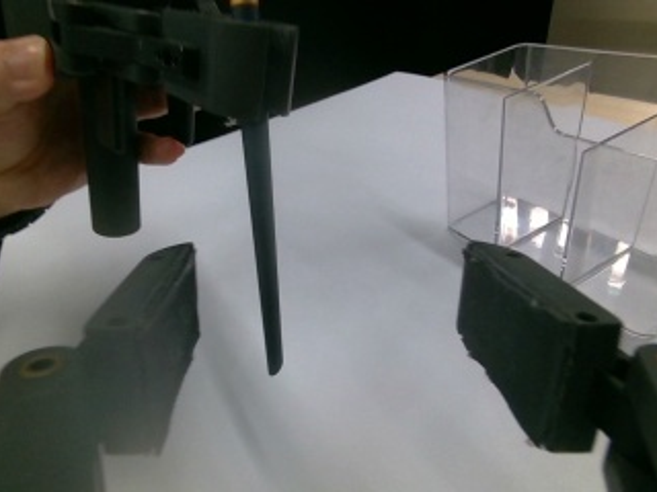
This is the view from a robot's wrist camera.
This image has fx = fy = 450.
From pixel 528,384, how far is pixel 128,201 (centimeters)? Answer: approx. 18.8 cm
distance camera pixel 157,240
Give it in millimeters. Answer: approx. 342 mm
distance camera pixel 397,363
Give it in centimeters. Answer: approx. 21.6 cm
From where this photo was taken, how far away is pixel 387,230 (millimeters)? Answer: approx. 306 mm
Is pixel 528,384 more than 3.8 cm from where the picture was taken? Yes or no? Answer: yes
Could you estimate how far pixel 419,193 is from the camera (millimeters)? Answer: approx. 339 mm
